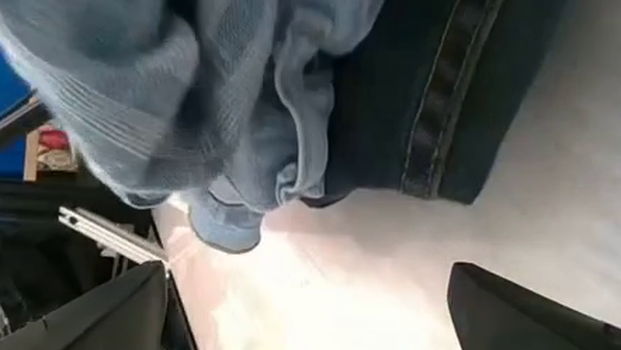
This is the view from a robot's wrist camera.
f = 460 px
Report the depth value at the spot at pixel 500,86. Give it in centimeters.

~13cm.

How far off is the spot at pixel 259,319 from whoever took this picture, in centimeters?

~30cm.

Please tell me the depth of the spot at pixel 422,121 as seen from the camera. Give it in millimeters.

~131mm.

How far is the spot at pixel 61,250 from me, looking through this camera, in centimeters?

~134cm.

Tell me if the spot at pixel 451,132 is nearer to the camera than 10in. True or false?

True.

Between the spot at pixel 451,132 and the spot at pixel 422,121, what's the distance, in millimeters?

~8mm.

